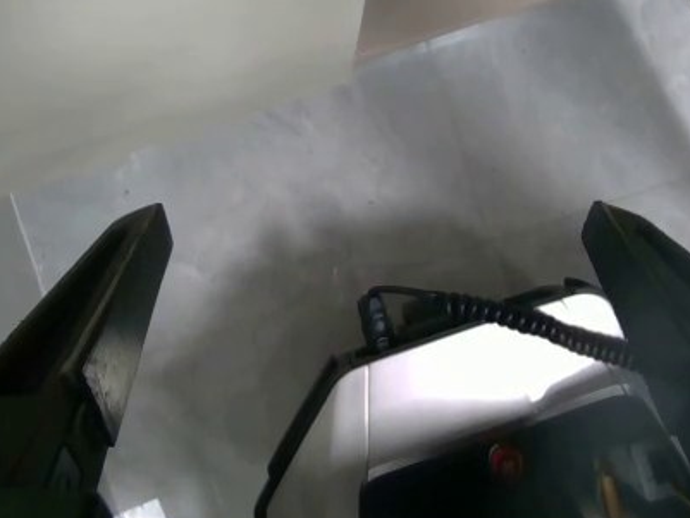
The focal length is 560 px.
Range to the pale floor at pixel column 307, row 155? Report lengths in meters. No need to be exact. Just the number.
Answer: 0.70
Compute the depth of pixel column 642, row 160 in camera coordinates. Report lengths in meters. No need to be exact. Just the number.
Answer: 0.73
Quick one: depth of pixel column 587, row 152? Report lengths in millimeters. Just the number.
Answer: 722
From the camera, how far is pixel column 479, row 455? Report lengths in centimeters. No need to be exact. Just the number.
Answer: 50
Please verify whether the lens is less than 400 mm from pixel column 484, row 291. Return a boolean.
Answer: false
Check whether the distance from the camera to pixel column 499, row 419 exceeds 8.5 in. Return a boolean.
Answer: true
